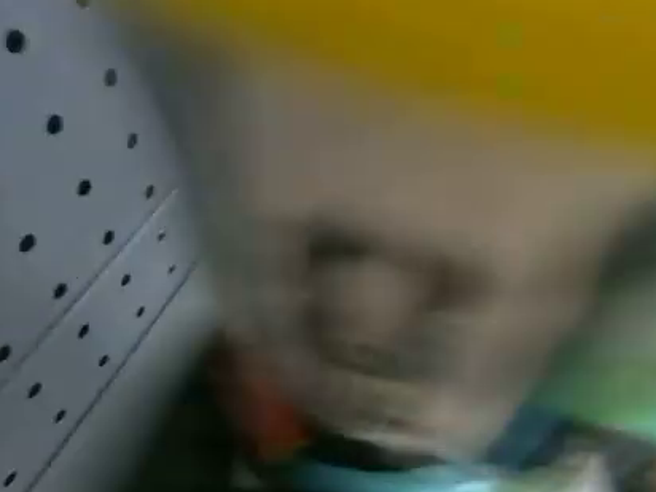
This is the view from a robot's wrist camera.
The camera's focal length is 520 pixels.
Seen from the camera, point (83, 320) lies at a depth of 20 cm.
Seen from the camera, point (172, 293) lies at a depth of 25 cm.
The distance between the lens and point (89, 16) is 16 cm.
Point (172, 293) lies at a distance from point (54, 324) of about 7 cm.
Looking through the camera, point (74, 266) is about 19 cm away.
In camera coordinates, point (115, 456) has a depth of 22 cm.
